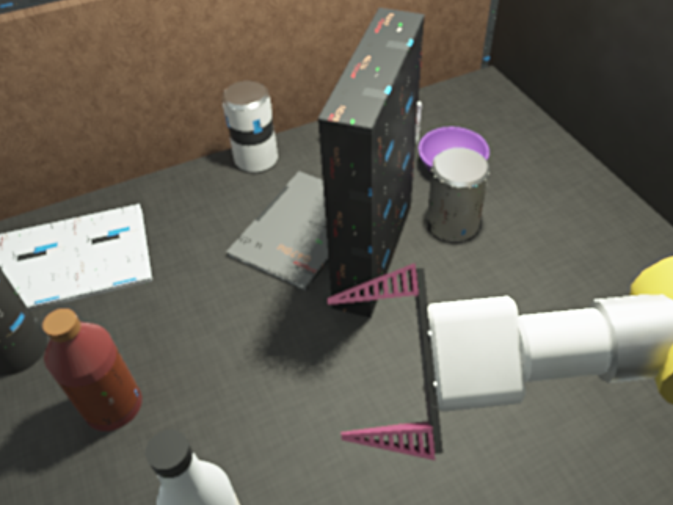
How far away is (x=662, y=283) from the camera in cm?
43.8

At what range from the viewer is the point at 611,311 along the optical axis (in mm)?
422

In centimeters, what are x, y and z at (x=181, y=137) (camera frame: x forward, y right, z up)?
(105.8, -24.7, 18.4)

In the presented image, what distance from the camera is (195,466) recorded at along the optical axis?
0.484 metres

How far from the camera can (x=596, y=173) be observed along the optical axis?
973mm

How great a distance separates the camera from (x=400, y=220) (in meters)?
0.873

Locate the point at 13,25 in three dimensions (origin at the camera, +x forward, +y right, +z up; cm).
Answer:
(84.1, -40.2, 28.2)

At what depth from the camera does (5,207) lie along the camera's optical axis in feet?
3.309

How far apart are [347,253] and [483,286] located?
0.214 m

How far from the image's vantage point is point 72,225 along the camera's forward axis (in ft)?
3.045

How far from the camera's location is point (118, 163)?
3.417ft

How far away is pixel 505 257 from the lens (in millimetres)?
870

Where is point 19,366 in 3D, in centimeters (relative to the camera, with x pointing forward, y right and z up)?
(77.5, -37.0, -13.4)
